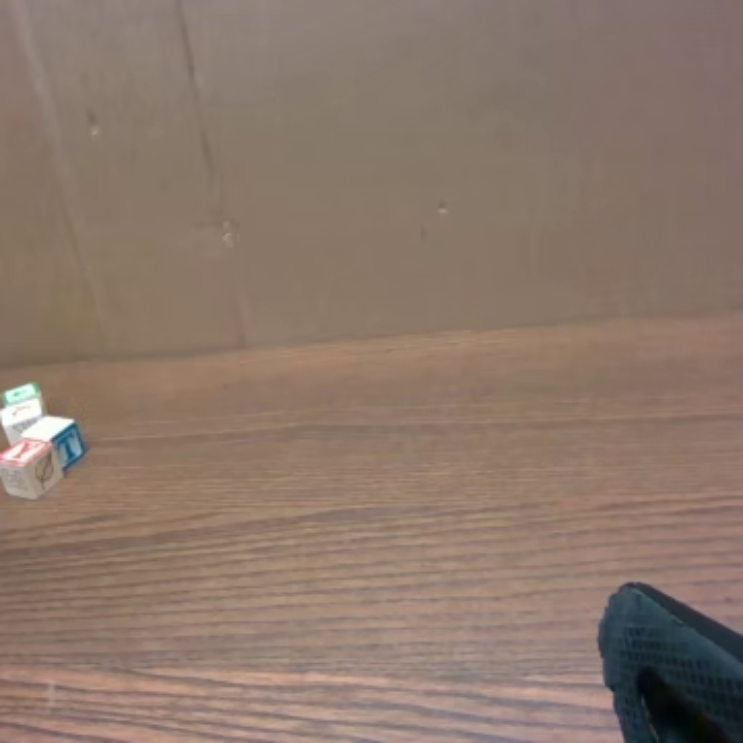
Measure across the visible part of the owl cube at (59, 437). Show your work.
Actual size: about 4.0 cm
Endpoints: (39, 422), (81, 455)
Size in pixels = sqrt((81 - 39)^2 + (455 - 422)^2) = 53 px
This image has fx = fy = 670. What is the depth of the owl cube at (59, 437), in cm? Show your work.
Depth = focal length * actual size / size in pixels = 670 * 4.0 / 53 = 50.6 cm
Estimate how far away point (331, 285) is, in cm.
61.5
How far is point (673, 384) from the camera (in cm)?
47.3
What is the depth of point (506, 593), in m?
0.325
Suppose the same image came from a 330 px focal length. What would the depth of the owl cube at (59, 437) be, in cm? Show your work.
Depth = focal length * actual size / size in pixels = 330 * 4.0 / 53 = 24.9 cm
